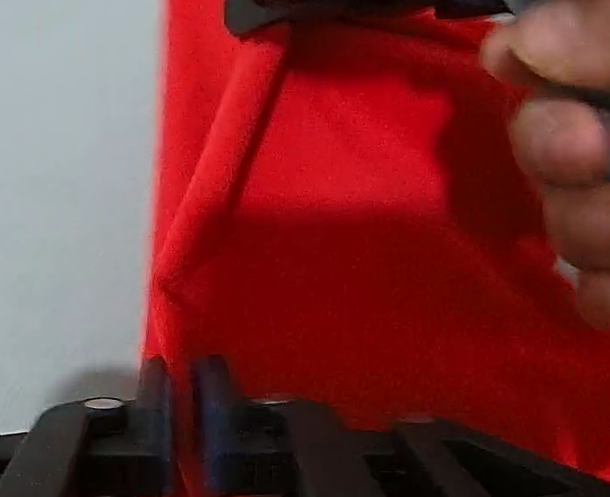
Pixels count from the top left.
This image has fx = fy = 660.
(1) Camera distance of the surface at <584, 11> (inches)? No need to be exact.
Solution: 4 inches
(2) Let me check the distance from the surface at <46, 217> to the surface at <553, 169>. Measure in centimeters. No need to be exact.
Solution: 13 centimeters
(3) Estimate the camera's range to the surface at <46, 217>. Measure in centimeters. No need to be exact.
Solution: 17 centimeters
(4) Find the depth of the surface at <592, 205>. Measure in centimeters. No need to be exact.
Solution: 12 centimeters
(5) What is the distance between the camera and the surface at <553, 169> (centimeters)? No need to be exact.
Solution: 12 centimeters
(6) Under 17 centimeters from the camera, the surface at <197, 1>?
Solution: No
